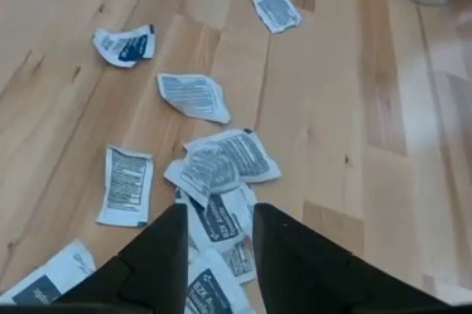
Width of the white packet @ [128, 164] greater than 4.5 cm? No
